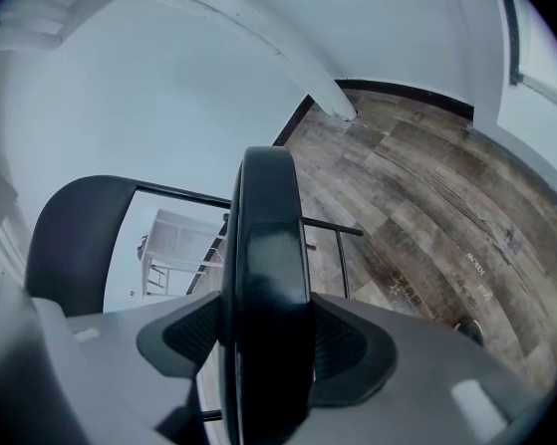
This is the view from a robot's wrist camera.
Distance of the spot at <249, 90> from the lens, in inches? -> approx. 31.7 inches
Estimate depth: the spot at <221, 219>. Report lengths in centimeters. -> approx. 147.9 centimeters
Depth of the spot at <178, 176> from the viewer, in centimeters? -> approx. 101.9 centimeters
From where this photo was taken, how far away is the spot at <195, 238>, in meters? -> approx. 1.478 meters
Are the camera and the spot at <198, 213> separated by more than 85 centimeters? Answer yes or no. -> yes
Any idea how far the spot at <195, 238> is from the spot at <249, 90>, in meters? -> approx. 1.444 meters
